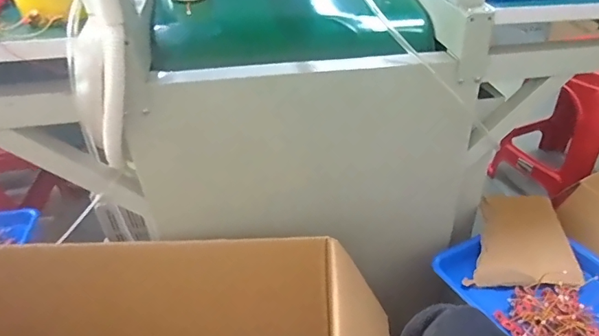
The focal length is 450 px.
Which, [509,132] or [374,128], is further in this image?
[509,132]

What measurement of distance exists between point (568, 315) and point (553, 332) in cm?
3.6

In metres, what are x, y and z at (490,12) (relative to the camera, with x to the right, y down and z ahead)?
(0.253, -0.202, 0.574)

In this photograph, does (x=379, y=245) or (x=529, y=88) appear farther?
(x=379, y=245)

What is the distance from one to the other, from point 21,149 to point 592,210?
93.2cm

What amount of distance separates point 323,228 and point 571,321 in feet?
1.415

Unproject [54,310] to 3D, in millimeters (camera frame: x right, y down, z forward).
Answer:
(-384, 232, 761)

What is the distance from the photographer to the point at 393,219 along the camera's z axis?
2.654 ft

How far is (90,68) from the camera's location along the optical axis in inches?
21.14

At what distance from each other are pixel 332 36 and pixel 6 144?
0.453 m

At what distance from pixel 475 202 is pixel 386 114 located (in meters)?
0.238

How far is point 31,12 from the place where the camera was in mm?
571

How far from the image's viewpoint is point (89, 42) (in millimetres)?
530

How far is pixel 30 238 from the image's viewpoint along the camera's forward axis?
987 millimetres

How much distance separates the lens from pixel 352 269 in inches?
25.28

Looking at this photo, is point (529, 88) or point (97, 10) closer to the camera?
point (97, 10)

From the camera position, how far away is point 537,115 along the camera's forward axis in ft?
5.001

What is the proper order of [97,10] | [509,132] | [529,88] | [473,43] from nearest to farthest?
[97,10] → [473,43] → [529,88] → [509,132]

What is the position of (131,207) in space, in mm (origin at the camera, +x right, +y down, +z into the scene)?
(-231, 58, 668)

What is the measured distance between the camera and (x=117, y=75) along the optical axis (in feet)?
1.802

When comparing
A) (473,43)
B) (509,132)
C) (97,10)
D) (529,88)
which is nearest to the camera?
(97,10)

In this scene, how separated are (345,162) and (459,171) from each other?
7.89 inches

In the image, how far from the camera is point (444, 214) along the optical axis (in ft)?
2.550
